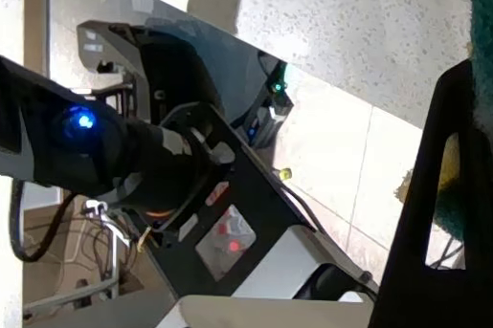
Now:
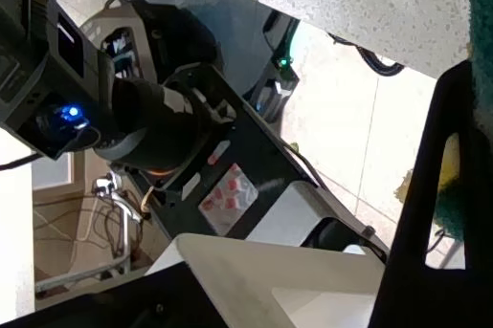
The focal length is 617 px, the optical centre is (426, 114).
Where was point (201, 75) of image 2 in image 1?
[199, 114]
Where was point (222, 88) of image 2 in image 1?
[221, 129]
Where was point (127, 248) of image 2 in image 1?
[116, 270]
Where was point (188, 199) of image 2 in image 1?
[185, 240]
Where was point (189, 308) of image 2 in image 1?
out of view
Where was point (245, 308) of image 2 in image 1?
out of view
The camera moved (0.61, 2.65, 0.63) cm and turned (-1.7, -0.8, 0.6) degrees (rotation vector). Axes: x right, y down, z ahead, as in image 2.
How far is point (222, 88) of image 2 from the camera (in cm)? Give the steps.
In image 1: (221, 129)
Lens distortion: small
With the camera's turn undone = (221, 129) rotated by (1.7, 0.8, -0.6) degrees = (231, 113)
Shift in y = 113 − 88 = 25 px
Pixels from centre = 113 − 114 = -1 px
Depth = (focal length × move down − pixels from centre × move ahead) ÷ shift = (617 × 2.65 − (-1) × 0.63) ÷ 25 = (1635.05 − (-0.63)) ÷ 25 = 1635.68 ÷ 25 = 65.4 cm
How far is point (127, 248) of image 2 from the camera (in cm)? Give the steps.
In image 1: (116, 270)
Lens distortion: small
With the camera's turn undone = (116, 270) rotated by (1.7, 0.8, -0.6) degrees = (130, 253)
Shift in y = 253 − 248 = 5 px, too small to triangulate
Estimated depth ≈ 274.4 cm
